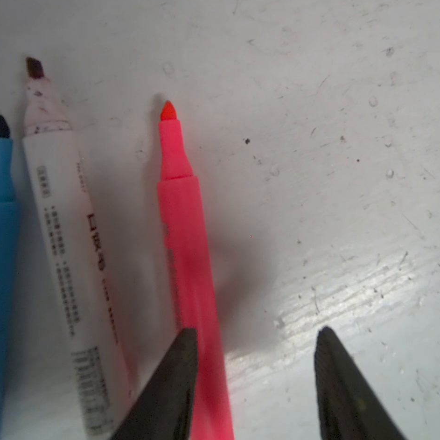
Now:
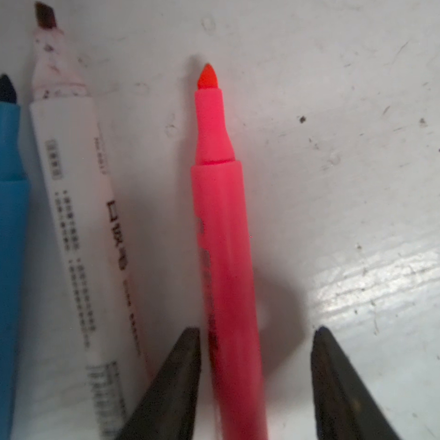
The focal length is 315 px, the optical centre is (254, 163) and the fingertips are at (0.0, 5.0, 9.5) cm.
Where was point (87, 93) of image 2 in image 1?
[69, 127]
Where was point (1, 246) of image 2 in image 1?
out of view
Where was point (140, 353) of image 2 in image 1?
[117, 340]
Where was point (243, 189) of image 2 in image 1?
[200, 199]
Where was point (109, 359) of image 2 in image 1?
[91, 345]
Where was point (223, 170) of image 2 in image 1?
[183, 184]
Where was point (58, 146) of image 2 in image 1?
[46, 170]
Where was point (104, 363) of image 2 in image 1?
[87, 349]
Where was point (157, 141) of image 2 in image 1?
[128, 163]
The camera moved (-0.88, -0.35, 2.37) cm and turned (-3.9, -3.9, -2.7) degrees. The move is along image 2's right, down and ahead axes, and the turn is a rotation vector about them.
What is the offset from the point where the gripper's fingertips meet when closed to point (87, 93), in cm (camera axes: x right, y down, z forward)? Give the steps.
In image 1: (69, 127)
Lens distortion: small, but non-square pixels can throw off triangulation
Depth ≈ 8.7 cm
Right of the camera = (x - centre x) · depth / focal length = (87 - 254) · 8.7 / 315 = -4.6 cm
Down from the camera = (y - centre y) · depth / focal length = (93 - 163) · 8.7 / 315 = -1.9 cm
From the fingertips = (right, down, depth) - fingertips = (-4.6, -1.9, 8.7) - (0.0, 5.0, 9.5) = (-4.6, -6.9, -0.8) cm
Between the fingers? no
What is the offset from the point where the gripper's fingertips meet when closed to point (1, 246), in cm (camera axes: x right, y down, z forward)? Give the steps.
In image 1: out of view, so can't triangulate
Depth ≈ 8.5 cm
Right of the camera = (x - centre x) · depth / focal length = (1 - 254) · 8.5 / 315 = -6.8 cm
Down from the camera = (y - centre y) · depth / focal length = (246 - 163) · 8.5 / 315 = 2.2 cm
From the fingertips = (right, down, depth) - fingertips = (-6.8, 2.2, 8.5) - (0.0, 5.0, 9.5) = (-6.8, -2.8, -1.0) cm
Between the fingers? no
